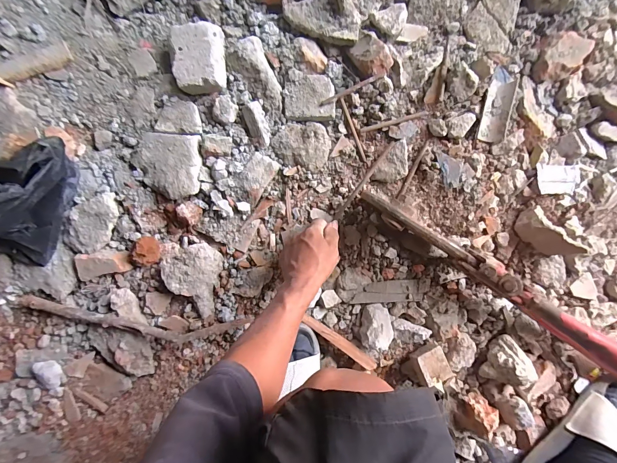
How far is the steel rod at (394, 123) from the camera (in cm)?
52.6
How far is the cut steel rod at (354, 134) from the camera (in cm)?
51.8
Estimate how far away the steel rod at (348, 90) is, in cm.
50.8
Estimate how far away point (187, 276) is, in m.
0.486
